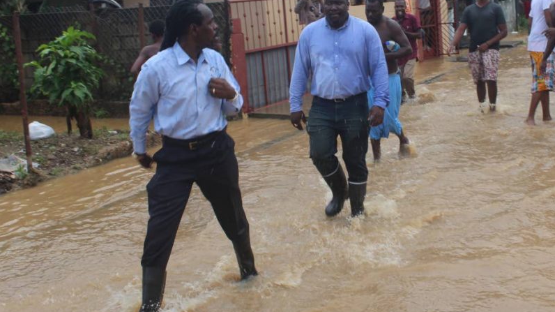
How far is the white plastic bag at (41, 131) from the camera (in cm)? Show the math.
Opposite edges: (28, 130), (54, 130)
True size ≈ 34.9 cm
Apparent size = 54 − 28 = 26 px
Focal length ≈ 680 px
Distance = focal length × true size / apparent size = 680 × 34.9 / 26 = 912.8 cm
